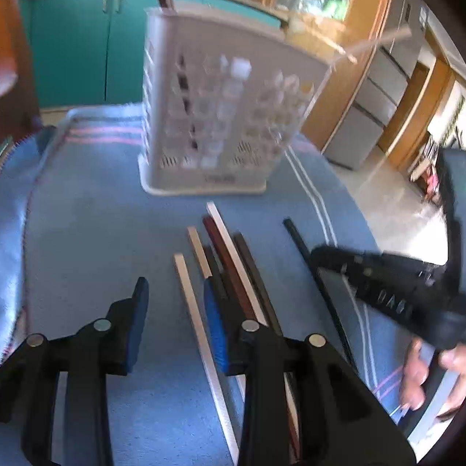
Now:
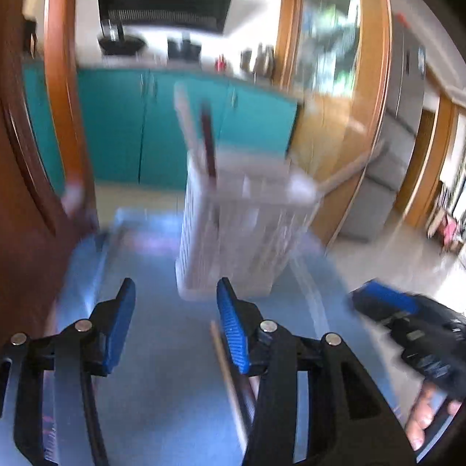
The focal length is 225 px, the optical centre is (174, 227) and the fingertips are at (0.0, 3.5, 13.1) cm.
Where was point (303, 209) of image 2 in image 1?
[310, 72]
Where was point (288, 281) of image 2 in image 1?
[287, 179]
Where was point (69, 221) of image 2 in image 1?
out of view
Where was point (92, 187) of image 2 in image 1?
[29, 75]
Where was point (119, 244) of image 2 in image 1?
[64, 140]
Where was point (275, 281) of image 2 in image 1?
[270, 179]
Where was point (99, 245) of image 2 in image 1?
[42, 148]
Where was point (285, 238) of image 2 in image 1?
[283, 115]
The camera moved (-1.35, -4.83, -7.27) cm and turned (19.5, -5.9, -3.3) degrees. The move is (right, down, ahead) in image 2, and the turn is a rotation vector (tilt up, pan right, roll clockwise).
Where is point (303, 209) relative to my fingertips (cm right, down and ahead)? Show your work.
Same point in image 1: (310, 72)
Lens distortion: too large to triangulate
Depth ≈ 20.3 cm
Right of the camera ≈ 13.2 cm
Down from the camera ≈ -1.9 cm
From the fingertips = (right, down, depth) - fingertips = (13.2, -1.9, 20.3) - (0.0, 3.5, 13.1) = (13.2, -5.4, 7.2) cm
Would the fingertips close on that exact spot? no
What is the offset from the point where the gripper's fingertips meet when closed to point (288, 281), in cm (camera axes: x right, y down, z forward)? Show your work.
Same point in image 1: (287, 179)
Lens distortion: too large to triangulate
Depth ≈ 30.5 cm
Right of the camera ≈ 17.5 cm
Down from the camera ≈ 8.2 cm
From the fingertips = (right, down, depth) - fingertips = (17.5, 8.2, 30.5) - (0.0, 3.5, 13.1) = (17.5, 4.7, 17.4) cm
Would the fingertips close on that exact spot? no
